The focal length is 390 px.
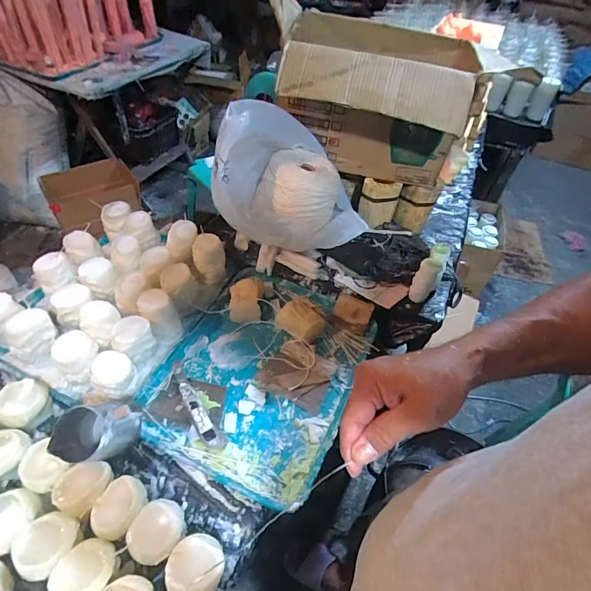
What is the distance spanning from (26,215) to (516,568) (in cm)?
219.1

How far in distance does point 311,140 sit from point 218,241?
0.298 metres

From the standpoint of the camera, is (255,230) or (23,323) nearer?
(23,323)

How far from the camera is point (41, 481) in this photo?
0.572 m

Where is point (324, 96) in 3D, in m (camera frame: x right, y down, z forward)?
(0.052, -0.357, 0.707)

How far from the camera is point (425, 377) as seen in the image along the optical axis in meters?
0.319

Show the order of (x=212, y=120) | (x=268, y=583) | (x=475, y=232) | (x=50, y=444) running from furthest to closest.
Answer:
(x=212, y=120) → (x=475, y=232) → (x=268, y=583) → (x=50, y=444)

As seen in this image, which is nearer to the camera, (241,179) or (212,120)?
(241,179)

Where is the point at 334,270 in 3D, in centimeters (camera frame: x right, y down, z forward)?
(8.9, -5.7, 89.4)

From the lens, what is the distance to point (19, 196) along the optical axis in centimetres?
180.0

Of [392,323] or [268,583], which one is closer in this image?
[392,323]

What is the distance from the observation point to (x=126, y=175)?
5.983ft

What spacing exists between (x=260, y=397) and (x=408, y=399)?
0.459m

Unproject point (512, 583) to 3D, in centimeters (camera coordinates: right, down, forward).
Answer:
(11.2, 14.8, 20.3)

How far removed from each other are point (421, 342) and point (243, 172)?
0.531 metres

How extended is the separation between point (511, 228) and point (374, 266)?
67.77 inches

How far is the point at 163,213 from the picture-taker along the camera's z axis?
206.8cm

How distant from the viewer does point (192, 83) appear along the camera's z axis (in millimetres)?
2219

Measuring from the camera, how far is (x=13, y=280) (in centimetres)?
166.9

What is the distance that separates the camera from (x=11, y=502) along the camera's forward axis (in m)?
0.552

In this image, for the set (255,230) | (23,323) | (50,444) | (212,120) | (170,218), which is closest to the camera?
(50,444)

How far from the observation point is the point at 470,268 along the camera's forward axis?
1.618 metres

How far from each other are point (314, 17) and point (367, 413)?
907mm
